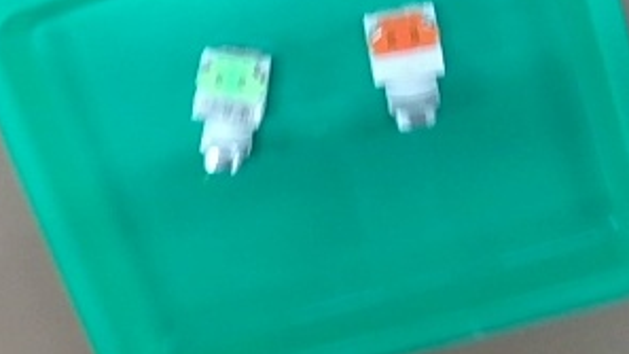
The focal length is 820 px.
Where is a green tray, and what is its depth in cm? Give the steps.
Position in the image: (532, 200)
Edges: (42, 233), (627, 32)
Span in the image = √((627 - 42)² + (233 - 32)²) = 619 px
Actual span ≈ 33.0 cm
Distance = focal length × actual span / span in the image = 820 × 33.0 / 619 = 43.7 cm
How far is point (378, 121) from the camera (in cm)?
45.8
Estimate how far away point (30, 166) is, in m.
0.454
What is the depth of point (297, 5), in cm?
44.7
